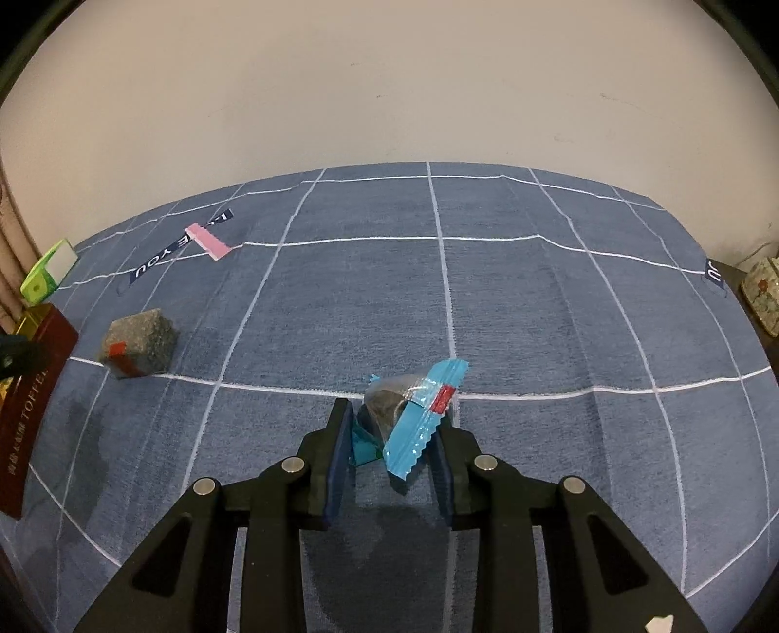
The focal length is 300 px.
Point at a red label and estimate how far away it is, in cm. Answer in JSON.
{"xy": [439, 405], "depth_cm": 9.4}
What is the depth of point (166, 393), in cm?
14.4
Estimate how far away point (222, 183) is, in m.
0.347
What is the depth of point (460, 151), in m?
0.304
